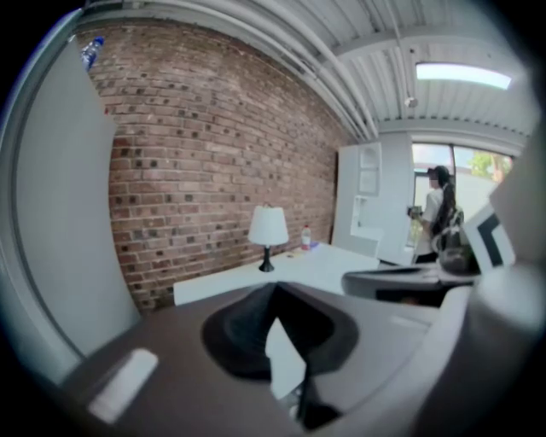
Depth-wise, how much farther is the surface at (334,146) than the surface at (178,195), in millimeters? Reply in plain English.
It's 987mm farther away.

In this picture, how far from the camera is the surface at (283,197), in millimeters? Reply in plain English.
Approximately 1066mm.

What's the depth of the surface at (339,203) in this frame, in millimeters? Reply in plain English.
Roughly 1602mm.

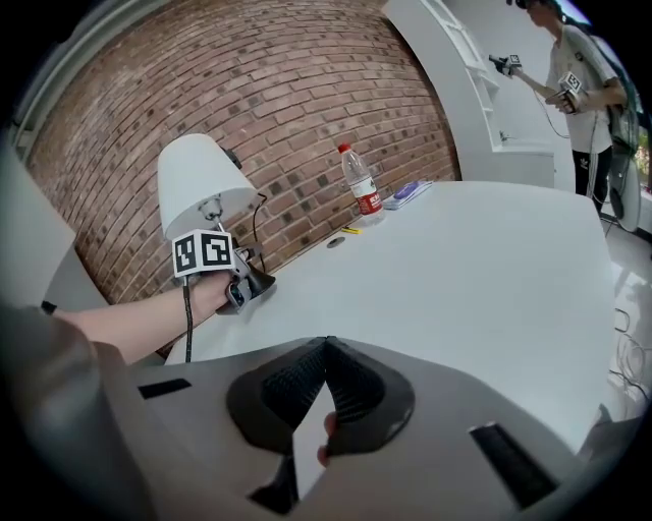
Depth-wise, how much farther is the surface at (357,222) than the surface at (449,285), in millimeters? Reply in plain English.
It's 327mm farther away.

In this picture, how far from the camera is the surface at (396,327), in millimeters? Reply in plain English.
Approximately 163mm.

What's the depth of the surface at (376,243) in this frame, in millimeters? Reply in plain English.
Roughly 332mm.

